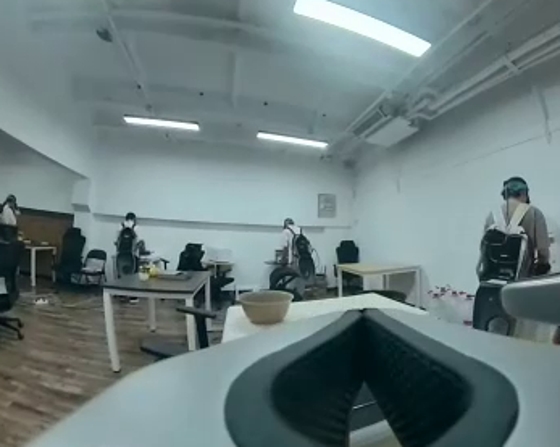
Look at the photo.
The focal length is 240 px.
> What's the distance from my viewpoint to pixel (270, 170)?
487.3 centimetres.
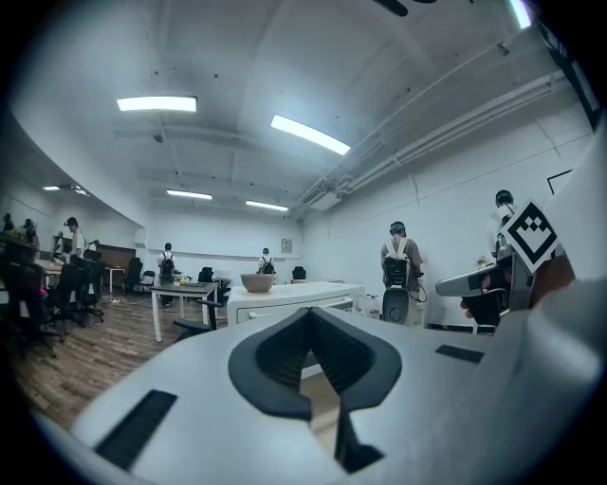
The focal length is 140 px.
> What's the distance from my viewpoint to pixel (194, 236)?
369.4 centimetres.
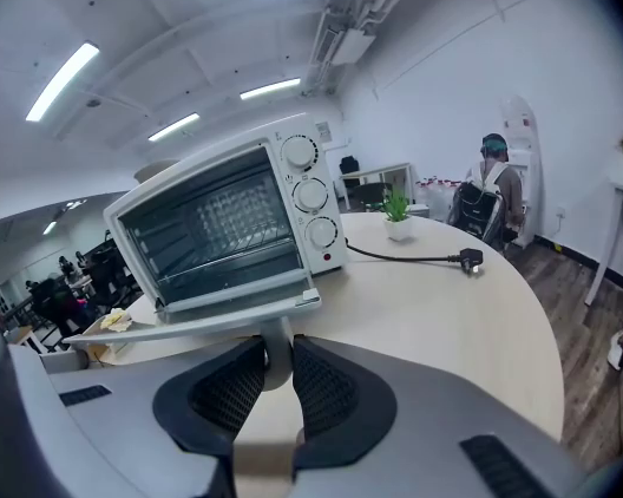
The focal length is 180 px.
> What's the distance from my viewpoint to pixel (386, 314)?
21.9 centimetres.
